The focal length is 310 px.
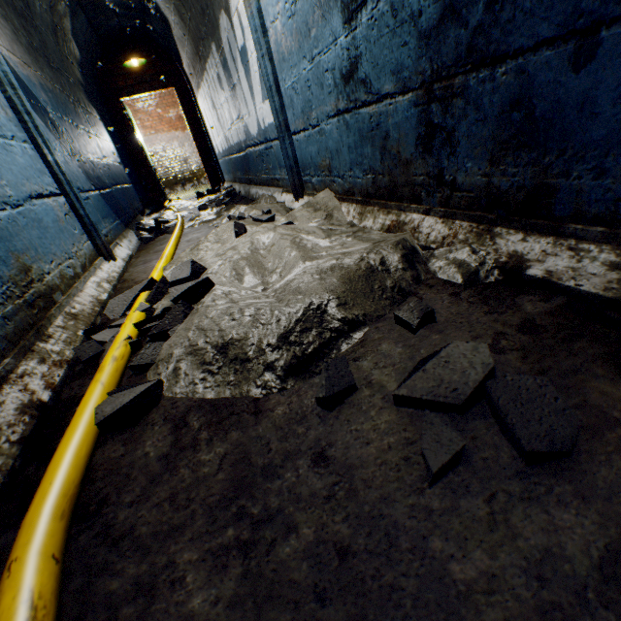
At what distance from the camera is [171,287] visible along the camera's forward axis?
153cm

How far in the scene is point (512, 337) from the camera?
796mm

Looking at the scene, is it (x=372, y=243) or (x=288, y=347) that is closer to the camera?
(x=288, y=347)

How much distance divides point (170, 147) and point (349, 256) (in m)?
12.1

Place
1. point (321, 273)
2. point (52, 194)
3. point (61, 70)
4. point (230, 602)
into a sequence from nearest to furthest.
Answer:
point (230, 602)
point (321, 273)
point (52, 194)
point (61, 70)

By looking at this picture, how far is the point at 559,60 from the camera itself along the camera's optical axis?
2.53 ft

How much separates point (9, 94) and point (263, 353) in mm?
2372

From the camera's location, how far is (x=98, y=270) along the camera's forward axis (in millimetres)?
2117

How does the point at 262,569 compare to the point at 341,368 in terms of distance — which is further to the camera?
the point at 341,368

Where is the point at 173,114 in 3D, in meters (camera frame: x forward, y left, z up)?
(10.50, 4.64, 6.61)

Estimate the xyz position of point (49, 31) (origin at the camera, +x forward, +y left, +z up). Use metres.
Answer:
(3.70, 3.10, 3.32)

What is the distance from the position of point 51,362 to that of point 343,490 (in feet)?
3.90

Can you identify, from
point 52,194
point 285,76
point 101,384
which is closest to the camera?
point 101,384

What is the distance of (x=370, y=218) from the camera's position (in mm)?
1772

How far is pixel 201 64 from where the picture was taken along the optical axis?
4.62m

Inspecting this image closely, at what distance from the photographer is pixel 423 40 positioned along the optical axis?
43.0 inches

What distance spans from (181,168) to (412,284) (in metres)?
12.3

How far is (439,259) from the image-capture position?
48.6 inches

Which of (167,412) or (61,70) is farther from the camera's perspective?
(61,70)

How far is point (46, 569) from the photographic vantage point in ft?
1.72

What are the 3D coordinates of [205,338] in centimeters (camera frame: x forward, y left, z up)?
(103, 35, -9)

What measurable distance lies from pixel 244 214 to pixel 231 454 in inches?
81.7

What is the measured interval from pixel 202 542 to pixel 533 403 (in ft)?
2.15
